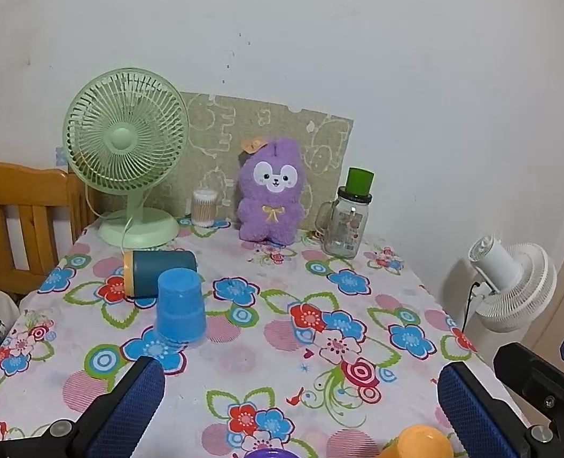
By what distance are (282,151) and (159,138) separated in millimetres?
287

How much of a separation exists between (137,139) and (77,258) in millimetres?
240

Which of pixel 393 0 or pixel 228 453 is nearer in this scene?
pixel 228 453

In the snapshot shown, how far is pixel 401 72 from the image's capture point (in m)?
0.688

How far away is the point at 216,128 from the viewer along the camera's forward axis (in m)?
0.692

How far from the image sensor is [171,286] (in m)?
0.361

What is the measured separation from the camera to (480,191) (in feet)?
2.765

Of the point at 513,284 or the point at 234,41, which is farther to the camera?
the point at 513,284

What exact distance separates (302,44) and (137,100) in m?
0.380

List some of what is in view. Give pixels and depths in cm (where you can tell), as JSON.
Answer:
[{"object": "white floor fan", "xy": [515, 286], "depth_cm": 72.7}, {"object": "blue cup", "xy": [180, 306], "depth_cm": 36.1}, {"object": "green desk fan", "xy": [126, 158], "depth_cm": 48.1}, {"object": "glass jar", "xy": [346, 220]}, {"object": "swab jar", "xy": [203, 207], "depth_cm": 70.6}, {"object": "wooden chair", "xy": [3, 217]}]

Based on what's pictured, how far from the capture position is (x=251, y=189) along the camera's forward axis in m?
0.675

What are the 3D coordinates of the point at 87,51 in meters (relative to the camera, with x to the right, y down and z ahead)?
(-0.431, -0.406, 0.558)

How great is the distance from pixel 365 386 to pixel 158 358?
25.6 cm

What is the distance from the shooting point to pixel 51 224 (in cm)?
67.6

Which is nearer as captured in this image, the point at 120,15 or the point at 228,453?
the point at 228,453

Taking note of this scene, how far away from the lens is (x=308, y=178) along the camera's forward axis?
0.768 meters

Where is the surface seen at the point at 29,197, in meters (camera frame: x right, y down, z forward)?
(-0.613, -0.095, 0.621)

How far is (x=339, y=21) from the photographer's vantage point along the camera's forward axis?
2.047 feet
